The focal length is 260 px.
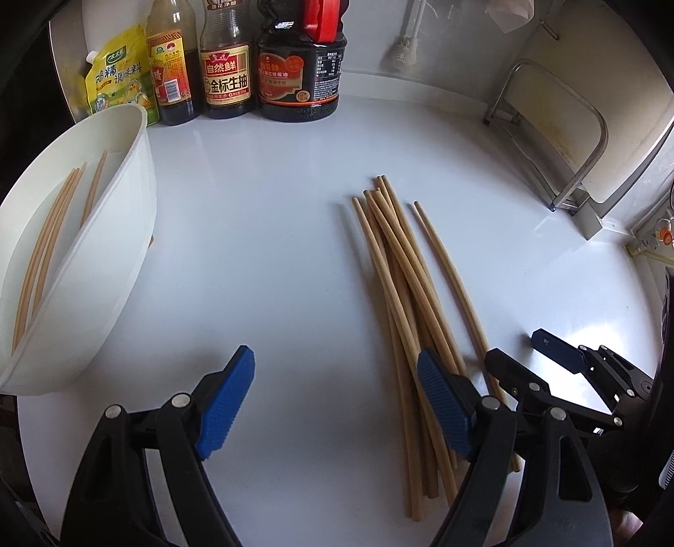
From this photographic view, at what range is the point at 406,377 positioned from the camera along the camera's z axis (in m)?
0.144

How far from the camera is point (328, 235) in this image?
0.188 meters

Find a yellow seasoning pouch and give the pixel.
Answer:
(116, 80)

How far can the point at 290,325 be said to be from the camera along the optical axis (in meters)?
0.155

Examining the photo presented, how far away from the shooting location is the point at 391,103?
1.045 ft

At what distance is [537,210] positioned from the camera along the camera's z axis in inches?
9.97

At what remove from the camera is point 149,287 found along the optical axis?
152mm

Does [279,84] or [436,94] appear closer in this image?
[279,84]

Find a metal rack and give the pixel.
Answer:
(560,139)

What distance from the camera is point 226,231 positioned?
0.180 metres

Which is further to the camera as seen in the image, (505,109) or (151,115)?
(505,109)

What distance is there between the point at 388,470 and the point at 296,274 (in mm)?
138

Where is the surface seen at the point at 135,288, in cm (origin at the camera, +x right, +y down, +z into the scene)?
(-14.9, 0.5, 14.9)

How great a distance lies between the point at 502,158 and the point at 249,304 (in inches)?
15.34

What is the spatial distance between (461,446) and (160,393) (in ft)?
0.530

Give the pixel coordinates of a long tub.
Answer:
(105, 236)

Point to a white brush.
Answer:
(405, 51)

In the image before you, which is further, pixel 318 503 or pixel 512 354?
pixel 512 354

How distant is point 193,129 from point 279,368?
298 millimetres

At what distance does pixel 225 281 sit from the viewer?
0.532 ft

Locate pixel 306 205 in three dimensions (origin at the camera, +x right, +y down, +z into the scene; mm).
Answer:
(-24, -61, 199)
